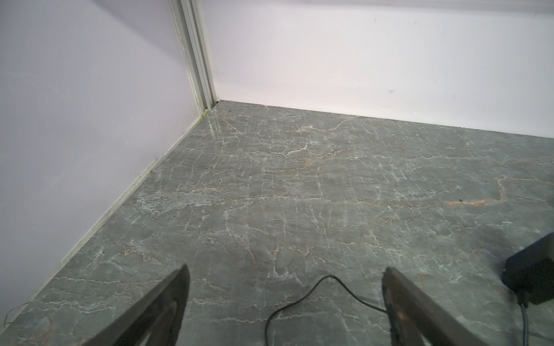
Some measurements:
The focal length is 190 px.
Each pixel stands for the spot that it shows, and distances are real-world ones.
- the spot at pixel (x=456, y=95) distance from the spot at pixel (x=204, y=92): 503 millimeters
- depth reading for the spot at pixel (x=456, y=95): 357 millimeters
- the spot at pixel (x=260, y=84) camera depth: 420 millimeters
